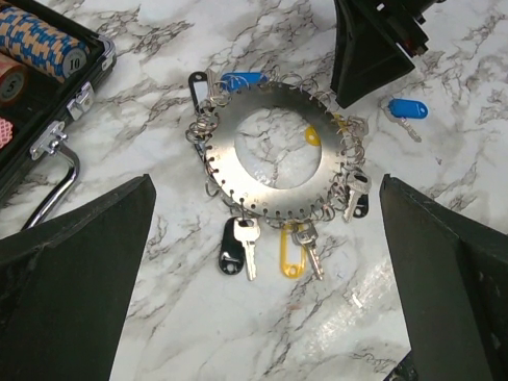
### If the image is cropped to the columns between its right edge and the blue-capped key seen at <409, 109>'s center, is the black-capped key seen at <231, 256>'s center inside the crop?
No

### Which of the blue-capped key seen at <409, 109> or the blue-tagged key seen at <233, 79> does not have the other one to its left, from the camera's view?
The blue-tagged key

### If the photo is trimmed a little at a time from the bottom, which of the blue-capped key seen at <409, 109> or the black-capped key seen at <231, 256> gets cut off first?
The black-capped key

